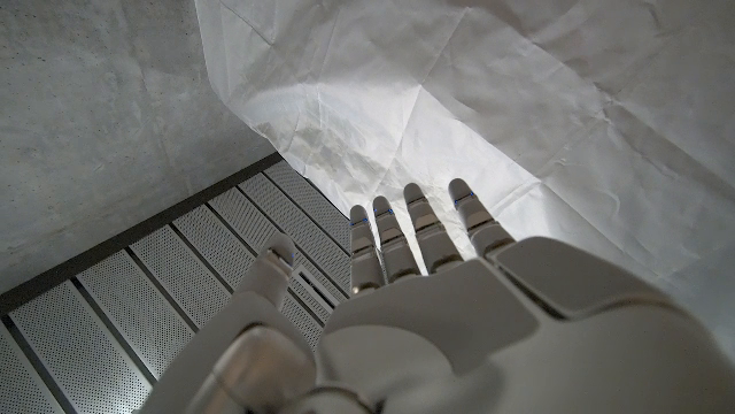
- Estimate the distance from the camera to point (562, 89).
- 363 millimetres.
- Which is at a greater distance from the camera, point (159, 314) or point (533, 31)?
- Point (159, 314).
- Report the depth value at point (106, 183).
- 1052 millimetres.
- How far are point (562, 89) and point (159, 314) from each other?
- 1507 millimetres.
- Find the depth of point (351, 37).
- 525 millimetres.
- What's the camera depth reading for point (224, 282)?
- 1269 millimetres.
- How far from the camera would you say point (368, 183) is?
- 710 millimetres.
- How far from point (368, 183) is point (351, 37)?
- 318 millimetres.
